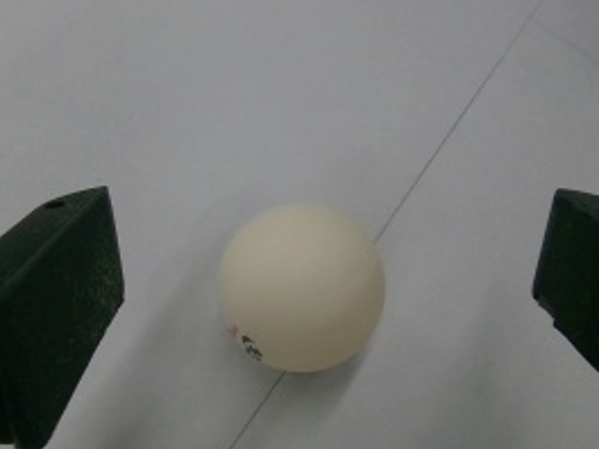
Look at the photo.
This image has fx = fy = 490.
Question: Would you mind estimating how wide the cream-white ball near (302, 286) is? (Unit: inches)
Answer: 1.4

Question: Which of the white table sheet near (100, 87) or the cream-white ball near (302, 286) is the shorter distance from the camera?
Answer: cream-white ball

